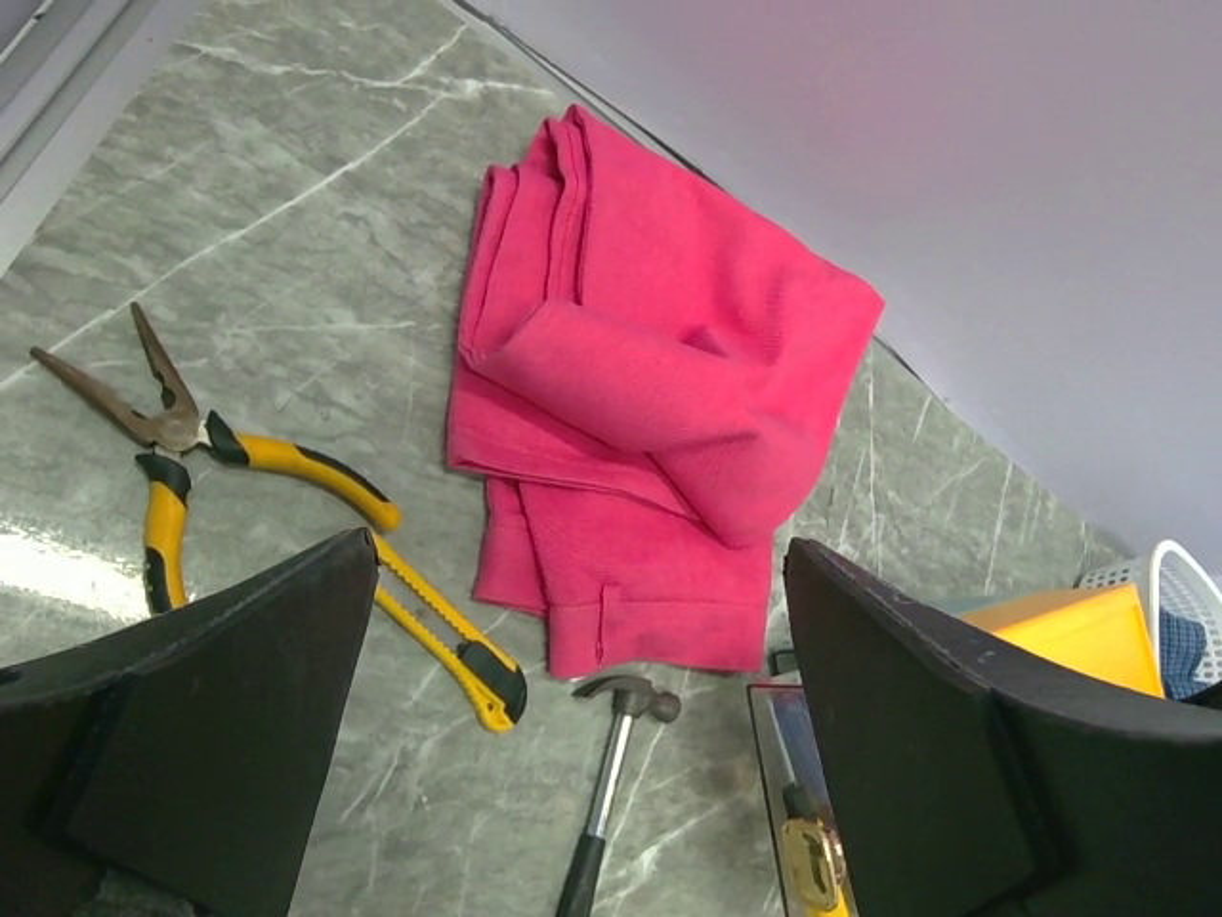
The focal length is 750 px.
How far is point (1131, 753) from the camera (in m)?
0.05
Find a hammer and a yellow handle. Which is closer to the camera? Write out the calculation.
Hammer: pixel (634, 698), depth ≈ 41.8 cm
Yellow handle: pixel (277, 457), depth ≈ 33.6 cm
Compare the depths: 33.6 < 41.8
Closer: yellow handle
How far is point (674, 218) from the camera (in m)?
0.49
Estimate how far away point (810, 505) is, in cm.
56.9
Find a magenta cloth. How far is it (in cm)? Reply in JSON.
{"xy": [659, 352], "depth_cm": 39.1}
